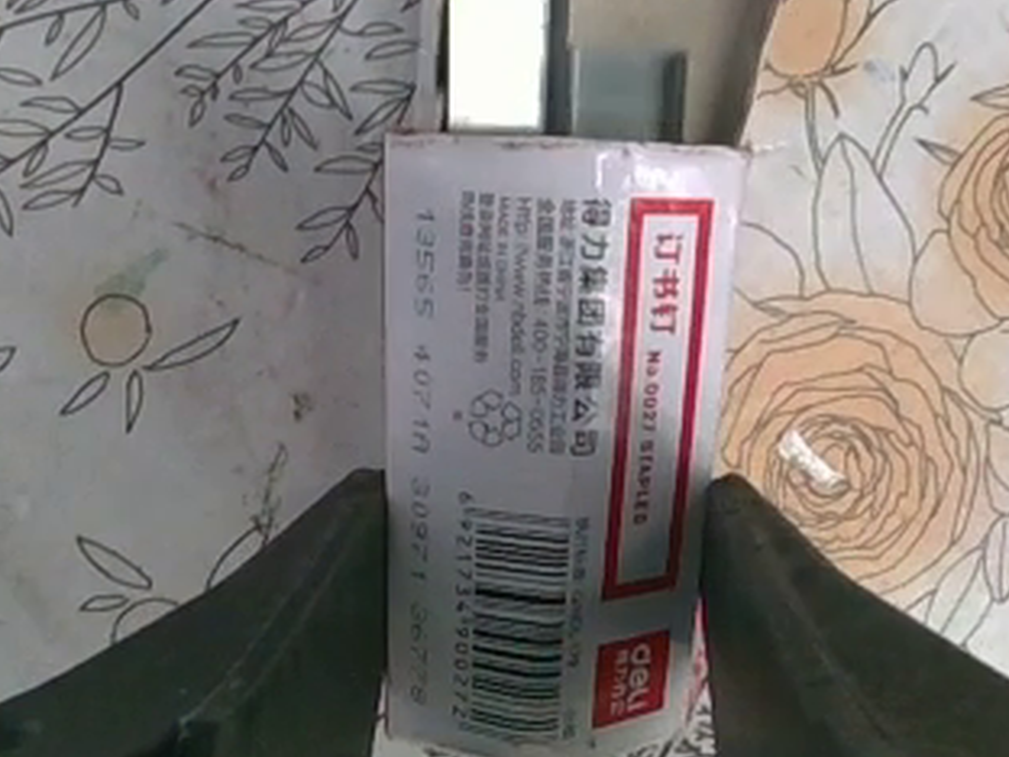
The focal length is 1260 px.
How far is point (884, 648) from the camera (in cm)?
9.2
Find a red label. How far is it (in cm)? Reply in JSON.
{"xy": [625, 664], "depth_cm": 13.6}
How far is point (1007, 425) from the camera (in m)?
0.160
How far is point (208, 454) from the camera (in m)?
0.148
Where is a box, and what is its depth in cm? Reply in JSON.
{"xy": [554, 263], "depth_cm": 12.7}
